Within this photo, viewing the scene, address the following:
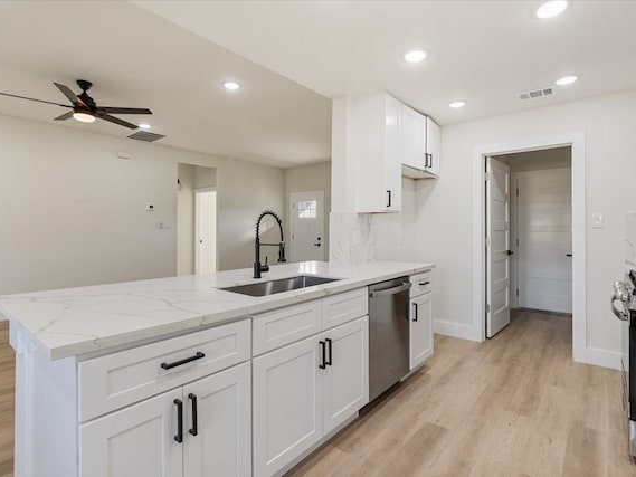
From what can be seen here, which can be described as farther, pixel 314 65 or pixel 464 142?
pixel 464 142

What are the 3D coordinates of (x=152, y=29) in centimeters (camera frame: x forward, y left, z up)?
(240, 112, 142)

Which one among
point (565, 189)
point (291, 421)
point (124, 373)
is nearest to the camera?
point (124, 373)

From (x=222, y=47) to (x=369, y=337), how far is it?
2.24m

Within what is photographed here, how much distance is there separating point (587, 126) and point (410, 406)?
2.89 meters

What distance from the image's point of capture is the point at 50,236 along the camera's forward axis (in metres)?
4.79

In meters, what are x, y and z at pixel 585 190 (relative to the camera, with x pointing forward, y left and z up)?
(3.02, -2.42, 0.43)

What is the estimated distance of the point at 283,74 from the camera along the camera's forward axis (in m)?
2.70

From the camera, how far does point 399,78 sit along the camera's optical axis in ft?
8.97

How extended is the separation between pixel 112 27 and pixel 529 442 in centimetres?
367

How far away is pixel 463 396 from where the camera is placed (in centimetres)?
245

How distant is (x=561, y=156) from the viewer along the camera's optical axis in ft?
14.8

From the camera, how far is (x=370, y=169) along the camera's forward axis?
3065mm

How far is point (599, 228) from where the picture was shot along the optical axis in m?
2.96

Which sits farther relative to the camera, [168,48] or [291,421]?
[168,48]

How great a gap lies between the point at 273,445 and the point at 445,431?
43.5 inches

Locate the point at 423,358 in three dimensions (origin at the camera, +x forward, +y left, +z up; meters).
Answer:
(2.79, -0.86, -0.98)

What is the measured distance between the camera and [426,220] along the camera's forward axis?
3973mm

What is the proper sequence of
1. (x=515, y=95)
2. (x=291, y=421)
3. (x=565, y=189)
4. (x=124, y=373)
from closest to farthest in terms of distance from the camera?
(x=124, y=373), (x=291, y=421), (x=515, y=95), (x=565, y=189)

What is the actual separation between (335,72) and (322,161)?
4.36 meters

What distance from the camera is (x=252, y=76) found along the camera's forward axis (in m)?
3.13

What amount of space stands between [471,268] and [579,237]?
1007 millimetres

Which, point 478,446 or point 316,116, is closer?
point 478,446
